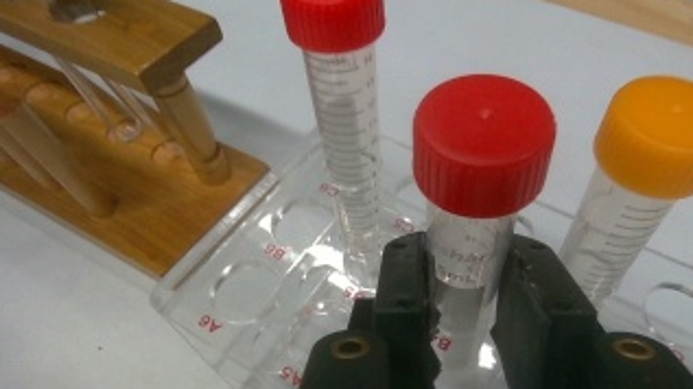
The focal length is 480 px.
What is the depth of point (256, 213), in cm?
13.0
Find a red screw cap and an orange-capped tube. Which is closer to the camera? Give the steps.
Red screw cap: pixel (484, 116), depth ≈ 5.7 cm
Orange-capped tube: pixel (667, 132), depth ≈ 7.7 cm
Depths: 5.7 < 7.7
Answer: red screw cap
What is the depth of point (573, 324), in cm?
7.2
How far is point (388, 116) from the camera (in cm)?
25.7
